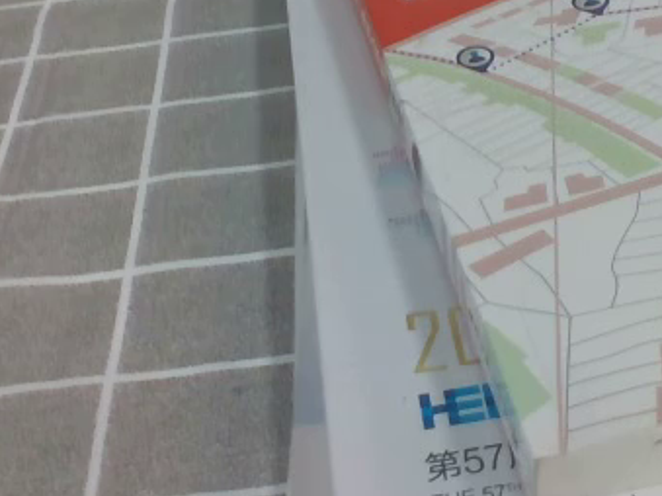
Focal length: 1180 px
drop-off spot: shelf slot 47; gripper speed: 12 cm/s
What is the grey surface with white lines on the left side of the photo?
a checked cloth
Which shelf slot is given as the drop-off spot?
shelf slot 47
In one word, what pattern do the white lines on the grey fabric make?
grid
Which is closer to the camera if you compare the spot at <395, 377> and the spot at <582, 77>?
spot at <395, 377>
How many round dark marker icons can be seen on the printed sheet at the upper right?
two
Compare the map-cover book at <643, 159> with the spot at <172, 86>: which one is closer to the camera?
map-cover book at <643, 159>
